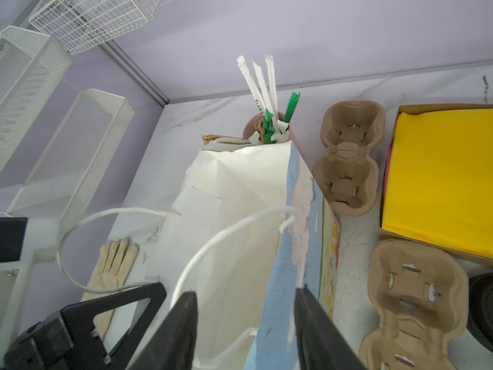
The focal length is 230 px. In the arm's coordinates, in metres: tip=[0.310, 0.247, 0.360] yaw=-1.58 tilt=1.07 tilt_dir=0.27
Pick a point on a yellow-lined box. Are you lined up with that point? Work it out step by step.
Yellow-lined box: pixel (479, 185)
Where the gripper would land, going straight down: (342, 312)
Offset right in the picture ≈ 0.210 m
Offset up in the picture ≈ 0.135 m
Picture right, in the arm's axes = (cos(yaw), sin(yaw)) = (cos(-1.58), sin(-1.58)) = (-0.009, -1.000)
Picture up, in the arm's axes = (-sin(yaw), cos(yaw)) = (1.000, -0.009)
Move = offset right × picture right + offset up × picture up = 0.210 × (-0.009, -1.000) + 0.135 × (1.000, -0.009) = (0.133, -0.211) m
New position = tip + move = (0.310, 0.247) + (0.133, -0.211) = (0.443, 0.036) m
Length of the move = √(0.133² + (-0.211)²) = 0.249 m
Lined up (within 0.02 m)? 0.249 ≥ 0.02, so no
